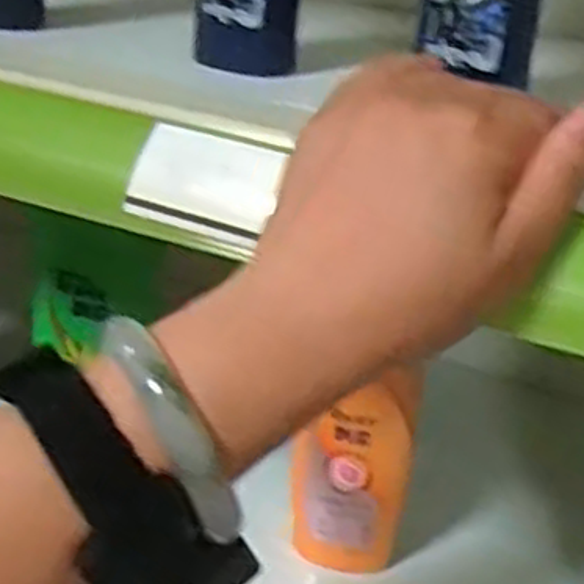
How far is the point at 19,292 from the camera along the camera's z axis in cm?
61.2

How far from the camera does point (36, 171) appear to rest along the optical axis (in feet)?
2.588

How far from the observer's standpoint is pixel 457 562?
55.0cm

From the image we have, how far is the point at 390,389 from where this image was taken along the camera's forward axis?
49.9 cm

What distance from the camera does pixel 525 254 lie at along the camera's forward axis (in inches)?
12.70

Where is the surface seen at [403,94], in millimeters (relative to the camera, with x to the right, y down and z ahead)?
(37, -66, 337)

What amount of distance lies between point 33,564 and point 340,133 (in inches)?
6.46

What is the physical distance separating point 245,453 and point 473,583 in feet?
0.930

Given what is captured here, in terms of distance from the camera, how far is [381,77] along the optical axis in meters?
0.352

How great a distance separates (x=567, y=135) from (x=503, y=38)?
0.111 metres

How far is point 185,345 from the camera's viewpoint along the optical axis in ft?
1.008

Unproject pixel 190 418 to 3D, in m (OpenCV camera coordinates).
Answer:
(-0.029, 0.036, 0.289)

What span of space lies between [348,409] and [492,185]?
0.205 metres

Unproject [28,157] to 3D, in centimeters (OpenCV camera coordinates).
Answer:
(-20.4, -10.4, 77.2)

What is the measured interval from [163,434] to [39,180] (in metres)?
0.547

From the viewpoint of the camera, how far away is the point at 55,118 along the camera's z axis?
0.765 meters

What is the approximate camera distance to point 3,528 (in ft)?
0.888

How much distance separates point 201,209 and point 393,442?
0.167 meters
